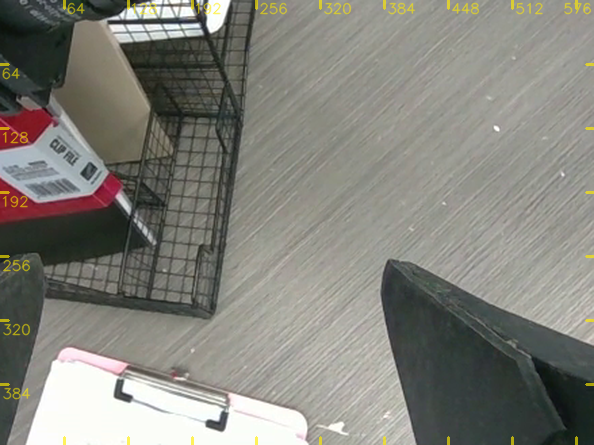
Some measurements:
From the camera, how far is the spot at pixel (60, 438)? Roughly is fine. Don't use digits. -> forty-six centimetres
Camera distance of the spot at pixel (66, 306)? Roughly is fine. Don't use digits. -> fifty centimetres
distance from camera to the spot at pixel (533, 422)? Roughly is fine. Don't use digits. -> eight centimetres
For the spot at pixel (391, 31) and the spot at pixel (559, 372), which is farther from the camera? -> the spot at pixel (391, 31)
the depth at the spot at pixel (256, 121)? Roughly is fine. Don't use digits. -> fifty-three centimetres
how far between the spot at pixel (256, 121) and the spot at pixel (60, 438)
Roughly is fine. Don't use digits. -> thirty-two centimetres
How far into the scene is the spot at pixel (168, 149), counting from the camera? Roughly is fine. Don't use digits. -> fifty-two centimetres
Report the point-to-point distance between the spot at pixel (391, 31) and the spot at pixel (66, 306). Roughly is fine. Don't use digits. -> thirty-nine centimetres
